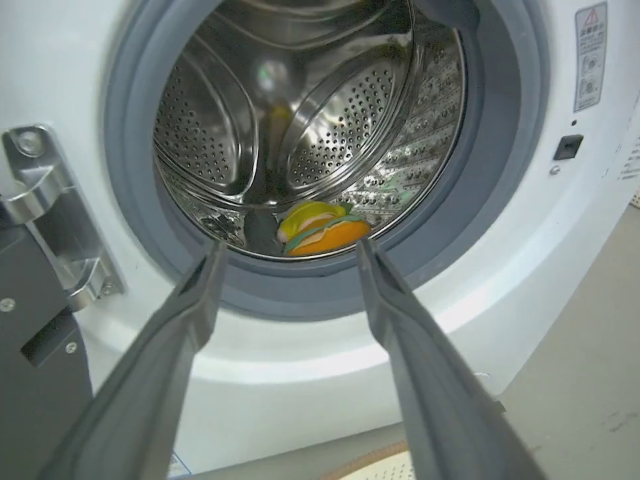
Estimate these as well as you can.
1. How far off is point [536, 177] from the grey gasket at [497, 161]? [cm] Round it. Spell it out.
Five centimetres
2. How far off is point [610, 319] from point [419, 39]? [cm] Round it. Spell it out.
Seventy-two centimetres
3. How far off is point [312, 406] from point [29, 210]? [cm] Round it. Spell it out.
Thirty-eight centimetres
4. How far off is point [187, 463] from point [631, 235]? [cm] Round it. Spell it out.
One hundred twenty-five centimetres
